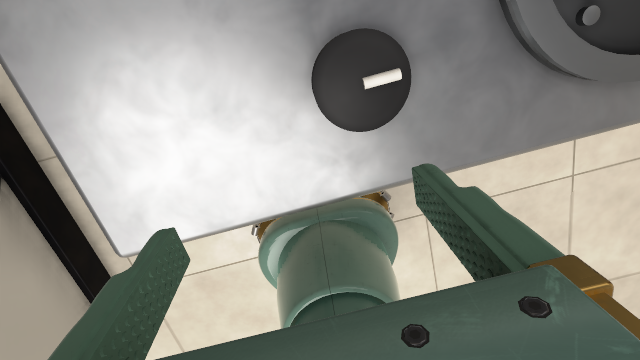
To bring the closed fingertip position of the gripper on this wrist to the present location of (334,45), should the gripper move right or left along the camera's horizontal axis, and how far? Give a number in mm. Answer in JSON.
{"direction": "right", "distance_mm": 23}

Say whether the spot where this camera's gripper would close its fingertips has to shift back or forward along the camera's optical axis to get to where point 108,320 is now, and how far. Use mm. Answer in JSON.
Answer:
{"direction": "back", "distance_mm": 53}

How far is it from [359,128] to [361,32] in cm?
8.3

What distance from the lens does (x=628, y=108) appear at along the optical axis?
0.35m

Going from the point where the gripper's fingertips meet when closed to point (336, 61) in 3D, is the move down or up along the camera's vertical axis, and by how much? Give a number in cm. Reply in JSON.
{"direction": "up", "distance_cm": 11.8}

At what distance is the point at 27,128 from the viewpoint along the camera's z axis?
1.08 meters

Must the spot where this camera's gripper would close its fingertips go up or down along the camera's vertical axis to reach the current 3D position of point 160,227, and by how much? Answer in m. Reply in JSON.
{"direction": "down", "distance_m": 0.037}

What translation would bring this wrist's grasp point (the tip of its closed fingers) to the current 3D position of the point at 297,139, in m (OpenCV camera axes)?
(-0.013, -0.059, 0.187)

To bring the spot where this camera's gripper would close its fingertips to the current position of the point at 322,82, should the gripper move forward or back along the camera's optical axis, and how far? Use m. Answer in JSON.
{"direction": "forward", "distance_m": 0.133}

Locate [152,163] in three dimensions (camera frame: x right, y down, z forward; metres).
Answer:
(-0.175, -0.017, 0.338)

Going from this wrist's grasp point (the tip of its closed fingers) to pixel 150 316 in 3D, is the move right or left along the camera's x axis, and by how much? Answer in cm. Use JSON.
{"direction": "left", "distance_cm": 4.9}

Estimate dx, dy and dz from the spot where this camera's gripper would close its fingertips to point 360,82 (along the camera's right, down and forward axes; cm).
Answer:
(4.6, -10.3, 13.5)

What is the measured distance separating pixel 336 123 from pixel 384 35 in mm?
85

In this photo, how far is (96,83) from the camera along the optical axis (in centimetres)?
30.6

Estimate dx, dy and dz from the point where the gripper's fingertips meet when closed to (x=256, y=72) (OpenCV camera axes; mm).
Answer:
(-51, -120, 160)

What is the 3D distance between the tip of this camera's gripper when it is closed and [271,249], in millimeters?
904

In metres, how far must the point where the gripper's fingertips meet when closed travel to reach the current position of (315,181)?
0.21

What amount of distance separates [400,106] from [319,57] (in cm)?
8.7

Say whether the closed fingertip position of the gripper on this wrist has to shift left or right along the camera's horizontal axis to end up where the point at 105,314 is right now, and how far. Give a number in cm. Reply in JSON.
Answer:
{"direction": "left", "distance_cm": 5.6}

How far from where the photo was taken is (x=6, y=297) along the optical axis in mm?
939
